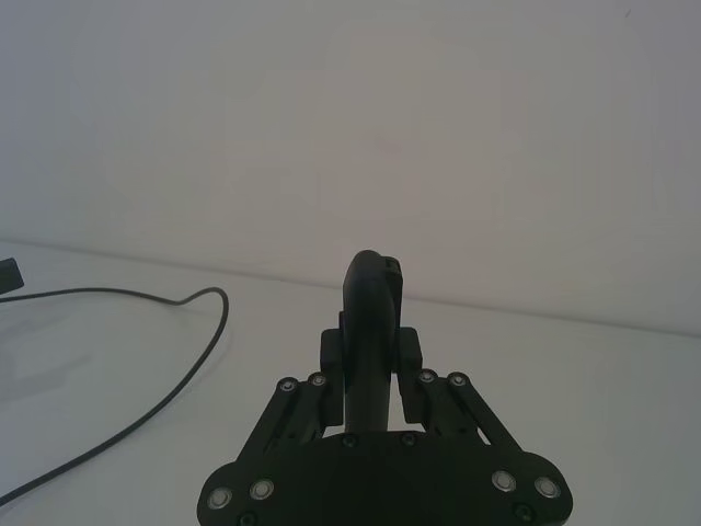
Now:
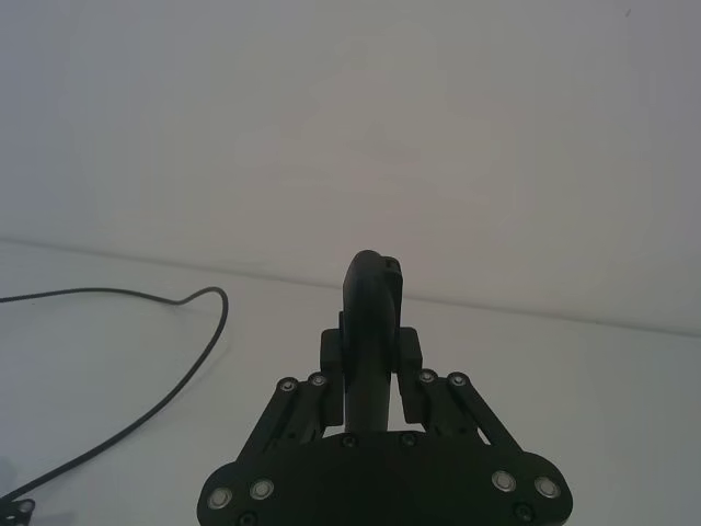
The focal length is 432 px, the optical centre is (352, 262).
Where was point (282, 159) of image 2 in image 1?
[281, 159]
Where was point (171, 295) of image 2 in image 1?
[171, 295]
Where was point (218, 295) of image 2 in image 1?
[218, 295]
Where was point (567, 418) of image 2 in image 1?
[567, 418]
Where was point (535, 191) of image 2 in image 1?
[534, 190]
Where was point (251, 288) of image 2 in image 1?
[251, 288]
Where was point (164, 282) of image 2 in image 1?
[164, 282]
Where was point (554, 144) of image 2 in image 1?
[554, 143]
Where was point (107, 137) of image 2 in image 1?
[107, 137]
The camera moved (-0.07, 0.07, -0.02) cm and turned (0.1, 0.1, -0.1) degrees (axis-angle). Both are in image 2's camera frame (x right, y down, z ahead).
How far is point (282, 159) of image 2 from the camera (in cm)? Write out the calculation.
Match in image 1: (281, 159)
Lens distortion: small
With the camera's turn undone = (281, 159) rotated by (-0.1, -0.1, 0.1) degrees = (280, 160)
Parallax in x = 280 - 282 = -2 px, too small to triangulate
Estimated depth ≈ 47.2 cm
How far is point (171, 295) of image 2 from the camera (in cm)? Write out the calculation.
Match in image 1: (171, 295)
Lens distortion: small
With the camera's turn undone = (171, 295) rotated by (-0.1, -0.1, 0.1) degrees = (170, 295)
Parallax in x = 170 - 171 = -1 px, too small to triangulate
Estimated depth ≈ 49.0 cm
